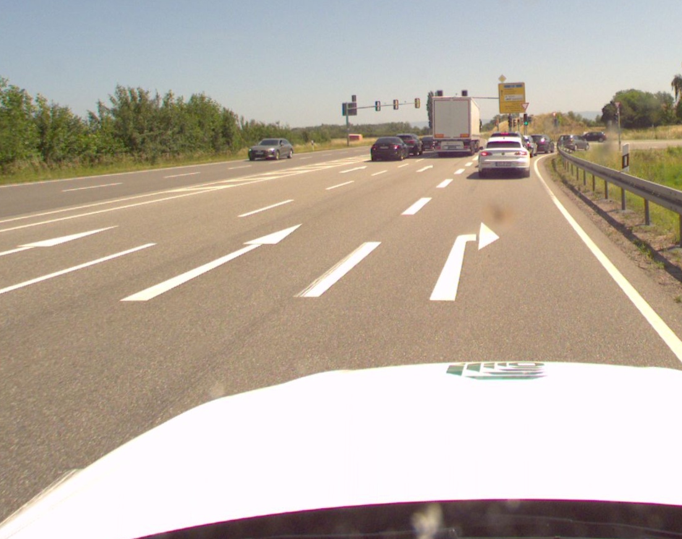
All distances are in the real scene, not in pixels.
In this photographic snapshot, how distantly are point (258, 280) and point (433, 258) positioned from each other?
202 centimetres

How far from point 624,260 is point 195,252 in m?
5.68

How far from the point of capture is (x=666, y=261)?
6633 millimetres

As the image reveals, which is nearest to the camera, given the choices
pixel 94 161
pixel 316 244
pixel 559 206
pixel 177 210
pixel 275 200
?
pixel 316 244

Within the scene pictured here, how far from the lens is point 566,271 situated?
6.51m

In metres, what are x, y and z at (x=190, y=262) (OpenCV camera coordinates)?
(-1.76, -0.15, 8.35)

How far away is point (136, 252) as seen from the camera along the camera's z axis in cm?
926

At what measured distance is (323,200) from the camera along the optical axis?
1509 cm

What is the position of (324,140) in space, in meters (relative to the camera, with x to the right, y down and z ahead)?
(-1.78, -16.35, 79.17)

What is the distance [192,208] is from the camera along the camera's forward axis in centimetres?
1477

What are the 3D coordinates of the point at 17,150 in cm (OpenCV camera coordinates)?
(-1352, -537, 2969)

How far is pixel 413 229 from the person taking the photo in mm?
9862

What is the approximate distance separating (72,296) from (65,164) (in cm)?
2873

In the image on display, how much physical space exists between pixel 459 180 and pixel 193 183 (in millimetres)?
9392

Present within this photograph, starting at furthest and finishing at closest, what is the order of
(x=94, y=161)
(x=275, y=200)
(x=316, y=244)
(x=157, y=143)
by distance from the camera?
(x=157, y=143) > (x=94, y=161) > (x=275, y=200) > (x=316, y=244)

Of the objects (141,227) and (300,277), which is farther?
(141,227)

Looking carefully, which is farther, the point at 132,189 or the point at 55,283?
the point at 132,189

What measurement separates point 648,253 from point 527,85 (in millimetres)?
53284

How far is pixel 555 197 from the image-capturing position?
1364 cm

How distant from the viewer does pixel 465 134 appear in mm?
37636

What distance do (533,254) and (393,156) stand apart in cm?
2898

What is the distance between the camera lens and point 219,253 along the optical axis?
8.76 m

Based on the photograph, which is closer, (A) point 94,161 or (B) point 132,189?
(B) point 132,189
